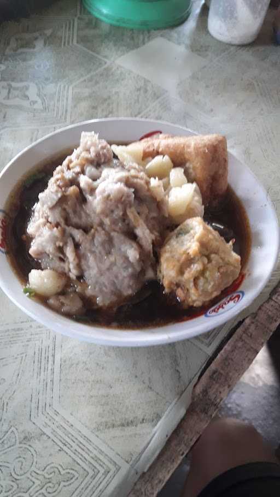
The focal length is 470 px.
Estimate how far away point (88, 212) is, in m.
0.298
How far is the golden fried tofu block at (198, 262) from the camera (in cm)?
29.2
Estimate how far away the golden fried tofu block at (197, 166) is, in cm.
35.4
